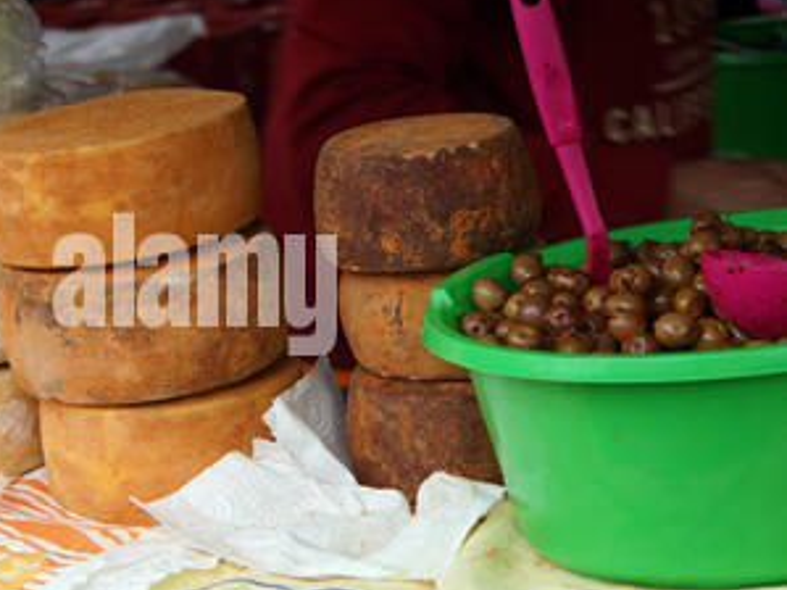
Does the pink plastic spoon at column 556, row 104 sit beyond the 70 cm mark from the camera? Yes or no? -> yes
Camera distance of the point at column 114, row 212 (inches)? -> 53.9 in
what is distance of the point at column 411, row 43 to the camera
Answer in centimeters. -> 167.6 cm
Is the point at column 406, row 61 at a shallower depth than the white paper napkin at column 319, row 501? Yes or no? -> no
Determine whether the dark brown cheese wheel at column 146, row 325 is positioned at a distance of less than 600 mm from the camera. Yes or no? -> no
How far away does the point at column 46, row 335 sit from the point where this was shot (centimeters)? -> 139.8 cm
